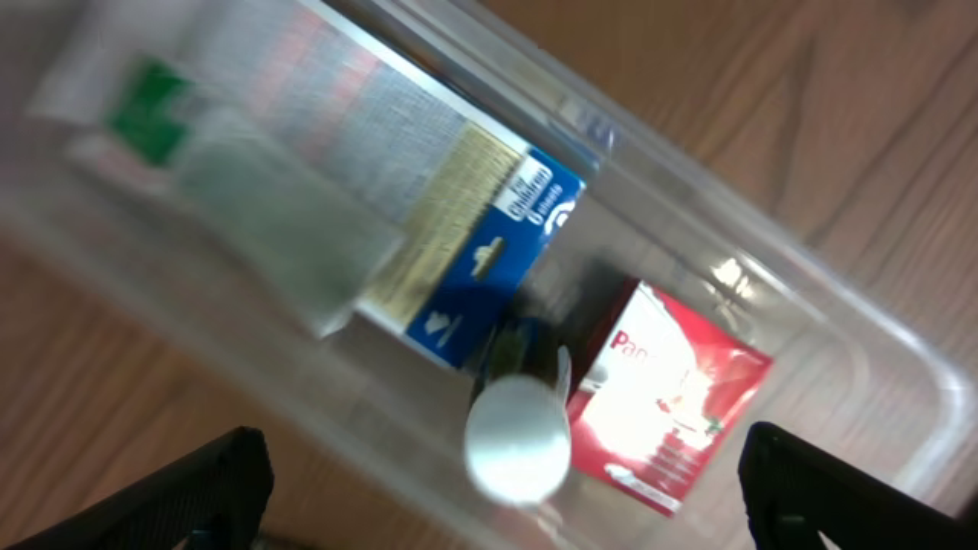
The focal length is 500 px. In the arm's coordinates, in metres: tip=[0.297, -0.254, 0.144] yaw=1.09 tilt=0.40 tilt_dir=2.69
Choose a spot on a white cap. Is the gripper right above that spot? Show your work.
White cap: at (517, 428)
Spot straight below the gripper: (490, 387)
Offset right in the image ~ 0.006 m
Offset up in the image ~ -0.010 m
Image right, in the arm's axes = (cos(yaw), sin(yaw)) = (cos(1.09), sin(1.09)) = (0.462, 0.887)
Image up, in the arm's axes = (-sin(yaw), cos(yaw)) = (-0.887, 0.462)
Move = offset right * image right + offset up * image up = 0.006 * (0.462, 0.887) + (-0.010) * (-0.887, 0.462) = (0.012, 0.001) m
Goal = tip + move = (0.297, -0.254) + (0.012, 0.001) = (0.309, -0.253) m
Length of the move = sqrt(0.012**2 + 0.001**2) = 0.012 m
Lined up (within 0.02 m)? 0.012 < 0.02, so yes
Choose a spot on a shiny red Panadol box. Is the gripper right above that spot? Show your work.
Shiny red Panadol box: at (667, 390)
Spot straight below the gripper: (490, 387)
Offset right in the image ~ 0.075 m
Offset up in the image ~ -0.022 m
Image right, in the arm's axes = (cos(yaw), sin(yaw)) = (cos(1.09), sin(1.09)) = (0.462, 0.887)
Image up, in the arm's axes = (-sin(yaw), cos(yaw)) = (-0.887, 0.462)
Move = offset right * image right + offset up * image up = 0.075 * (0.462, 0.887) + (-0.022) * (-0.887, 0.462) = (0.054, 0.056) m
Goal = tip + move = (0.297, -0.254) + (0.054, 0.056) = (0.351, -0.198) m
Length of the move = sqrt(0.054**2 + 0.056**2) = 0.078 m
Lined up (within 0.02 m)? 0.078 >= 0.02, so no
